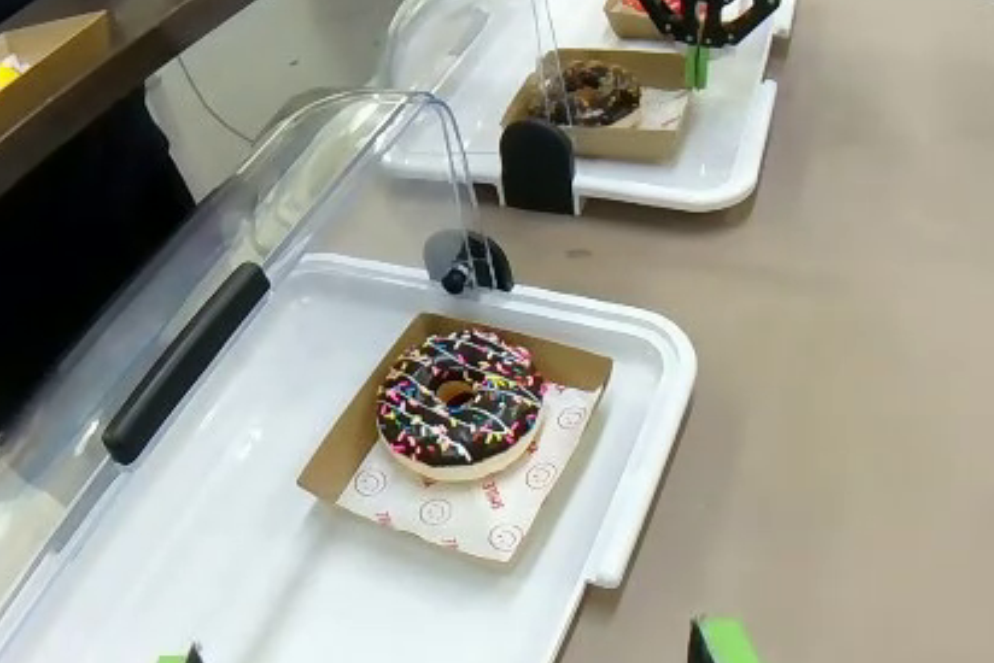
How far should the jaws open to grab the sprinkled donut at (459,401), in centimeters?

9.1 cm

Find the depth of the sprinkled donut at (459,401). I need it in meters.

0.476 m

